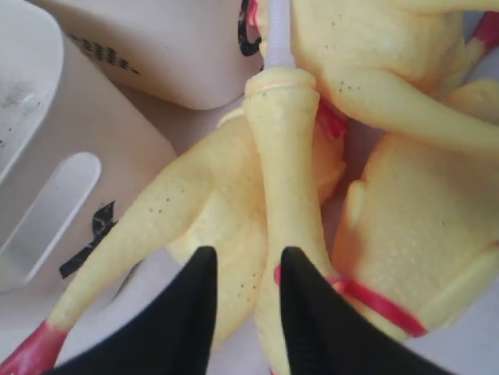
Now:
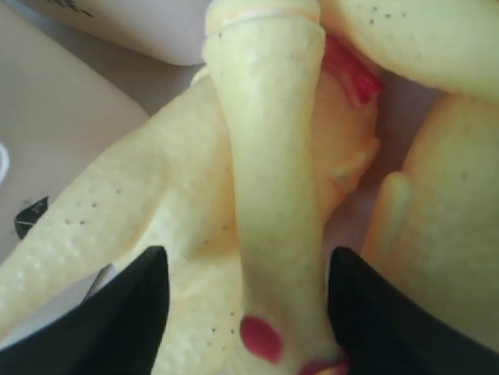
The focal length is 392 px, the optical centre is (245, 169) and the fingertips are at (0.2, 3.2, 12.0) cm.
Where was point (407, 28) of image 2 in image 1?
[360, 95]
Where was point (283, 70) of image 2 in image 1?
[300, 118]
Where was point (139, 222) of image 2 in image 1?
[194, 212]
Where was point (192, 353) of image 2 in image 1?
[228, 302]
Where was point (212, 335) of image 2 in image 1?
[241, 290]
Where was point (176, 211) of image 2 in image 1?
[218, 205]
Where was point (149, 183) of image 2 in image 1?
[202, 186]
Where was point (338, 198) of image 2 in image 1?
[321, 201]
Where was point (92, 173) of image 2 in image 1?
[163, 179]
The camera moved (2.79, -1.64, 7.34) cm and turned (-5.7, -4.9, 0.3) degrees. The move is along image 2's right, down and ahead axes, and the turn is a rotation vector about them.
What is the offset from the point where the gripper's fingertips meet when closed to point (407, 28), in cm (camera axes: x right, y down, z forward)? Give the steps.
Match in image 1: (360, 95)
Lens distortion: small
With the camera's turn undone = (360, 95) rotated by (5.7, 4.9, -0.3) degrees = (400, 50)
Parallax in y = 50 - 28 = 22 px
Pixels from centre = 50 - 169 = -119 px
Depth = (focal length * move down - pixels from centre * move ahead) / parallax = (392 * (-1.64) - (-119) * 7.34) / 22 = (-642.88 - (-873.46)) / 22 = 230.58 / 22 = 10.5 cm
Right of the camera = (x - centre x) * depth / focal length = (407 - 245) * 10.5 / 392 = 4.3 cm
Down from the camera = (y - centre y) * depth / focal length = (28 - 169) * 10.5 / 392 = -3.8 cm
Offset = (right, down, depth) - fingertips = (4.3, -3.8, 10.5) - (0.2, 3.2, 12.0) = (4.1, -7.0, -1.5) cm
Is that point where the fingertips would close? no
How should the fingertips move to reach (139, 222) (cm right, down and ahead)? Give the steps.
Match in image 1: (194, 212)
Lens distortion: small
With the camera's turn undone = (194, 212) rotated by (5.7, 4.9, -0.3) degrees = (228, 173)
Parallax in x = 228 - 139 = 89 px
Pixels from centre = 228 - 245 = -17 px
Depth = (focal length * move right - pixels from centre * move ahead) / parallax = (392 * 2.79 - (-17) * 7.34) / 89 = (1093.68 - (-124.78)) / 89 = 1218.46 / 89 = 13.7 cm
Right of the camera = (x - centre x) * depth / focal length = (139 - 245) * 13.7 / 392 = -3.7 cm
Down from the camera = (y - centre y) * depth / focal length = (222 - 169) * 13.7 / 392 = 1.9 cm
Offset = (right, down, depth) - fingertips = (-3.7, 1.9, 13.7) - (0.2, 3.2, 12.0) = (-3.9, -1.3, 1.7) cm
Is that point where the fingertips would close? no
